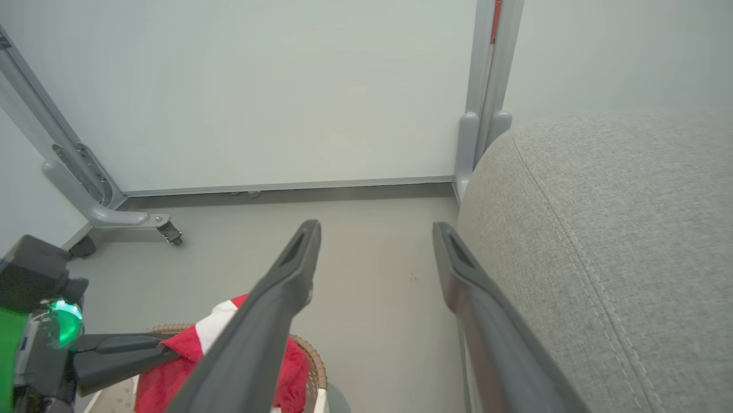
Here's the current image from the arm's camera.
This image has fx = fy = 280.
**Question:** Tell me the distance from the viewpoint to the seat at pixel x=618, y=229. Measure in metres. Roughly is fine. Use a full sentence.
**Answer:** Seen from the camera, the seat at pixel x=618, y=229 lies at a depth of 0.18 m.

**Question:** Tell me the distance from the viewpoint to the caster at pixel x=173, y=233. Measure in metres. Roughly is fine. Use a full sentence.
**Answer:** Seen from the camera, the caster at pixel x=173, y=233 lies at a depth of 0.68 m.

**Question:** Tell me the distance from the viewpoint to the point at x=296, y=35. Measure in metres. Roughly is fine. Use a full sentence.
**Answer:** Seen from the camera, the point at x=296, y=35 lies at a depth of 0.52 m.

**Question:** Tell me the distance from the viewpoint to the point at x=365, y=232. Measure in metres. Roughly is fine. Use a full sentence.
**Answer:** Seen from the camera, the point at x=365, y=232 lies at a depth of 0.68 m.

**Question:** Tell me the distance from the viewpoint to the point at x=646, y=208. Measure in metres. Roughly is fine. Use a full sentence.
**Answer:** Seen from the camera, the point at x=646, y=208 lies at a depth of 0.18 m.

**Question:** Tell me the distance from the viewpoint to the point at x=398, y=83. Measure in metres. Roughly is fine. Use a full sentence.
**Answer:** Seen from the camera, the point at x=398, y=83 lies at a depth of 0.57 m.

